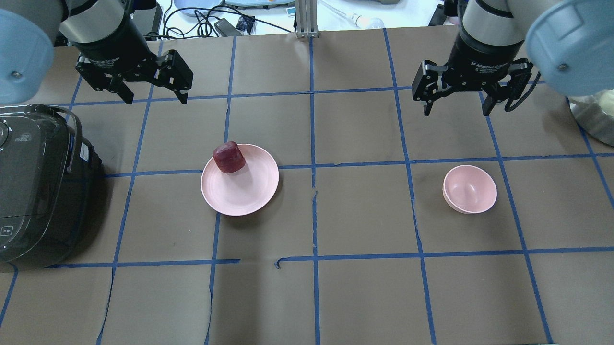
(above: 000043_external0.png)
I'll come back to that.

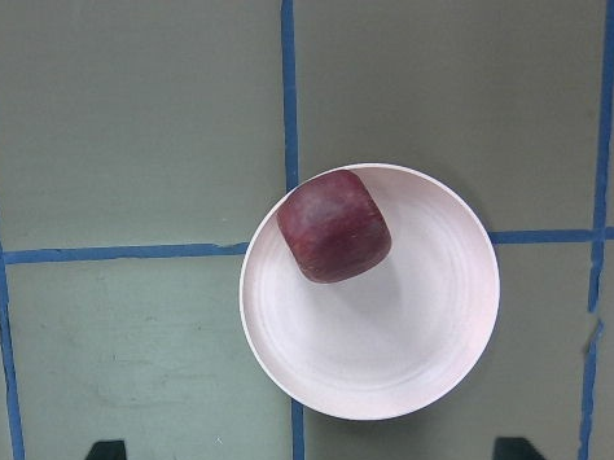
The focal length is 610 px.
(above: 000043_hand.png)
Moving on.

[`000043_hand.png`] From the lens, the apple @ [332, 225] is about 39.8 centimeters away.
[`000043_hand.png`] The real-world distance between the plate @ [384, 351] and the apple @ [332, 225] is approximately 13.5 centimeters.
